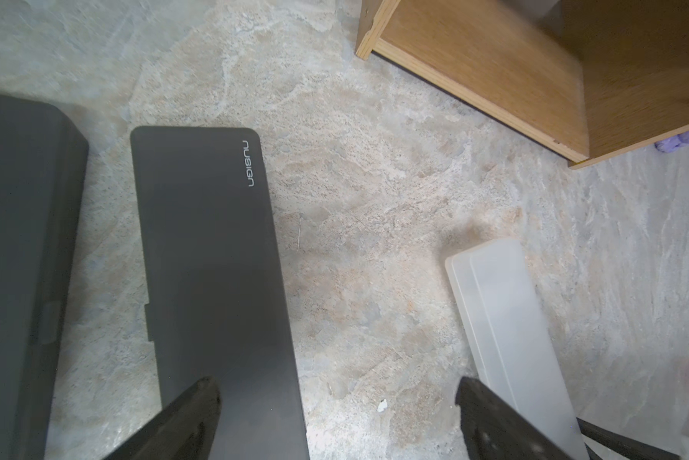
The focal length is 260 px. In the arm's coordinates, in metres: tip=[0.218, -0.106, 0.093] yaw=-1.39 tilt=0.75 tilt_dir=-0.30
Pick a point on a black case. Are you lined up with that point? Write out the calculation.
Black case: pixel (216, 310)
Where the gripper would land if it went straight down: (292, 341)
Error right in the image ~ -0.046 m
Error up in the image ~ 0.023 m
Image right, in the arm's axes = (cos(yaw), sin(yaw)) = (cos(-1.39), sin(-1.39)) = (0.180, -0.984)
Image up, in the arm's axes = (-sin(yaw), cos(yaw)) = (0.984, 0.180)
Move = error right * image right + error up * image up = -0.046 * (0.180, -0.984) + 0.023 * (0.984, 0.180) = (0.014, 0.049) m
Target = tip + move = (0.218, -0.106) + (0.014, 0.049) = (0.232, -0.057) m
Distance to move = sqrt(0.014**2 + 0.049**2) = 0.051 m
Lined up (within 0.02 m)? 0.051 >= 0.02, so no
